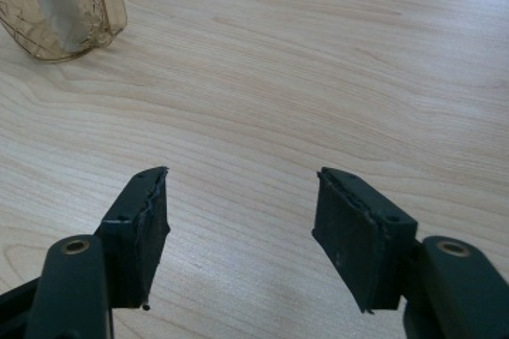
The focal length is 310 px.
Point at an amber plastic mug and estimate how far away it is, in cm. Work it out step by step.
Pixel: (58, 28)
Endpoints: (7, 30), (122, 30)
Apparent size = 122 - 7 = 115 px
Real size: about 8.1 cm
Depth = focal length * real size / apparent size = 310 * 8.1 / 115 = 21.8 cm
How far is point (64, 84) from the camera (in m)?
0.223
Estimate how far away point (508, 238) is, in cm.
15.0
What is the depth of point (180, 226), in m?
0.161
